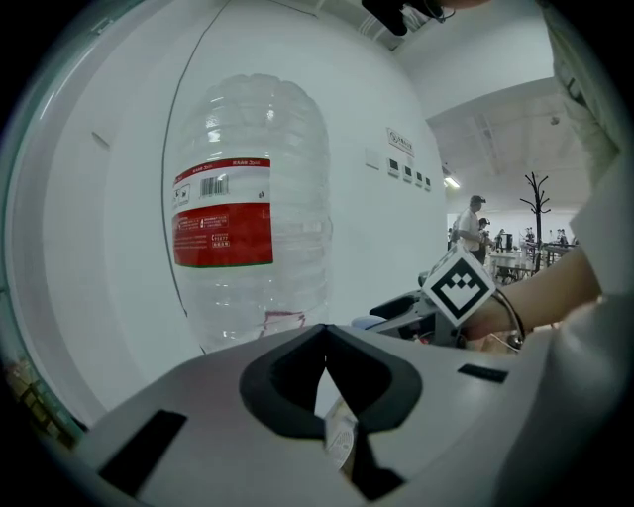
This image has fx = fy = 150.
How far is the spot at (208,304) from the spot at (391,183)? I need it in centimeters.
83.0
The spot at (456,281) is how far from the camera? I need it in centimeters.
13.1
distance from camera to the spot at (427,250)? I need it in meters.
0.875
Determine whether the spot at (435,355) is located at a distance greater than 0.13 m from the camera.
no
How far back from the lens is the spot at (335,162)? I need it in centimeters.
52.1
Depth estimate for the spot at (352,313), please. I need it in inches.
23.7
